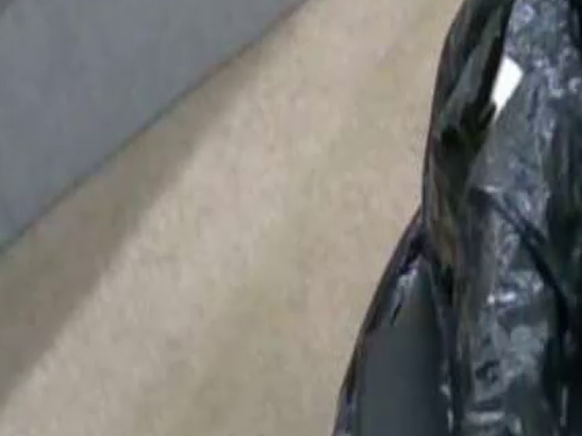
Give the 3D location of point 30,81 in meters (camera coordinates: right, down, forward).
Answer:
(-0.203, -0.079, 0.580)

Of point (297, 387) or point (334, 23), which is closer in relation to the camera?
point (297, 387)

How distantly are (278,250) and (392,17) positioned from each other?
0.933ft

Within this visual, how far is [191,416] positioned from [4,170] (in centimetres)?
22.2

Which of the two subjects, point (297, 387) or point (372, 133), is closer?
point (297, 387)

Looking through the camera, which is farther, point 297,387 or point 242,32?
point 242,32

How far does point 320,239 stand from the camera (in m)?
0.60

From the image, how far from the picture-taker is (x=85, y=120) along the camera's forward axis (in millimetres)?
636

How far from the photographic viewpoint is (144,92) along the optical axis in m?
0.67

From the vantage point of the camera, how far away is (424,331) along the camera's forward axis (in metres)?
0.11

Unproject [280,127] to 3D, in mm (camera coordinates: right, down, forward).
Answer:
(-7, -66, 686)

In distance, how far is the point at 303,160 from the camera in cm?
65.8

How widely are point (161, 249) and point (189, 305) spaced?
0.186ft

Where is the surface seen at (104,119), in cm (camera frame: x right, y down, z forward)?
(-16.5, -6.5, 65.0)

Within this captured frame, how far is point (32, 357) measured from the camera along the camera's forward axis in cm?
56.3

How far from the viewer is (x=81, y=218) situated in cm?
64.0

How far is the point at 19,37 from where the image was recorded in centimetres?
55.8

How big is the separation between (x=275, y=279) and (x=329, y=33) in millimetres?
267

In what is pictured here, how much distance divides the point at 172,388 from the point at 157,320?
55 mm

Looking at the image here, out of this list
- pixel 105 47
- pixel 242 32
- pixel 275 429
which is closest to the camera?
pixel 275 429

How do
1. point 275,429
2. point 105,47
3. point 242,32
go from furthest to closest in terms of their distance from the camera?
1. point 242,32
2. point 105,47
3. point 275,429

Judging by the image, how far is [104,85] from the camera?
2.090ft

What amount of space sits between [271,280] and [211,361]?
0.08 m
